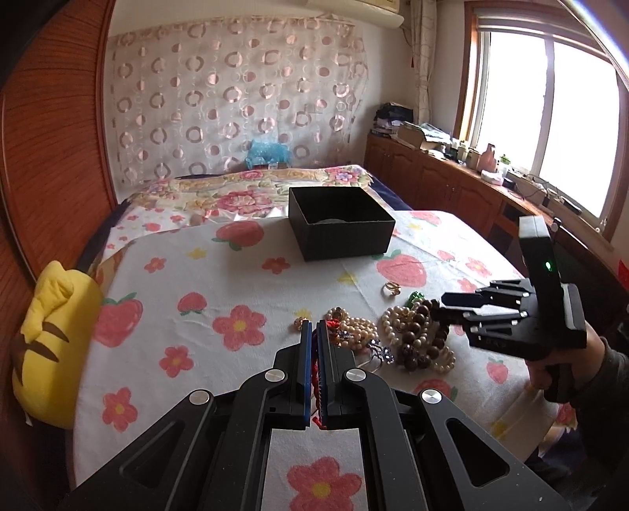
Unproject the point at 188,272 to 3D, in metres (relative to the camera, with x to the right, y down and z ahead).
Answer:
(-0.163, 0.006, 0.284)

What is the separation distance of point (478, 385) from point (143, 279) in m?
0.418

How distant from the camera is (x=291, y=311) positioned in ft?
0.829

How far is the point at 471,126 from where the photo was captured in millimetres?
1487

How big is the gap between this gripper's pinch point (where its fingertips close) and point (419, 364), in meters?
0.129

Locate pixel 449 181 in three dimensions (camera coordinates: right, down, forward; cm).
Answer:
(90.6, -57.3, 136.7)

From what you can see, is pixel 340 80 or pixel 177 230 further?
pixel 340 80

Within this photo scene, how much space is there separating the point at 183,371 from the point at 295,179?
4.244 ft

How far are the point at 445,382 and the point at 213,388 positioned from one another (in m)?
0.214

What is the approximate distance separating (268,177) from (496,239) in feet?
4.799

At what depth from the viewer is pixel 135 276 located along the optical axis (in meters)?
0.265

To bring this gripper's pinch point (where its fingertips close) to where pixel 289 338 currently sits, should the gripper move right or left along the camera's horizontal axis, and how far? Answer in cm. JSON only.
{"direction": "left", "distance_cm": 2.4}

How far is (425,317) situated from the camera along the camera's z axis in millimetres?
237

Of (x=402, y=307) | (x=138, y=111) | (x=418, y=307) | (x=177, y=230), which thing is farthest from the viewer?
(x=138, y=111)

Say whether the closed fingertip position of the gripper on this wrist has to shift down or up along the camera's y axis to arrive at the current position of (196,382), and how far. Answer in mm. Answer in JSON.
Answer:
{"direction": "down", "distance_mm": 66}

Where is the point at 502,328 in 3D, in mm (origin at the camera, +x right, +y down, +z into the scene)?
(166, 54, 161)

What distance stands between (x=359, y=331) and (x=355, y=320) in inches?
1.20

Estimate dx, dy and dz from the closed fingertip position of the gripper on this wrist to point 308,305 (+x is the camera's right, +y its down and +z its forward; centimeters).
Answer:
(-0.7, 0.7, 13.0)

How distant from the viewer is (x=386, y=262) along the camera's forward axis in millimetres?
334

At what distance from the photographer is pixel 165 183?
114.0 cm

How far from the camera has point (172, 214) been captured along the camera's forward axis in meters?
0.921

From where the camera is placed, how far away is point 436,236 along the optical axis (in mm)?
412

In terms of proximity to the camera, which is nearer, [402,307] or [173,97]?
[402,307]

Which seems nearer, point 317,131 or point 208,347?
point 208,347

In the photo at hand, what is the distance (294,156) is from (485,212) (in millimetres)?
1625

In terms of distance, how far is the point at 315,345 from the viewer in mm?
107

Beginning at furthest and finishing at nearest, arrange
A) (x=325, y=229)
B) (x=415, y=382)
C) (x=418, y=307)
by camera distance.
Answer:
(x=325, y=229) → (x=418, y=307) → (x=415, y=382)
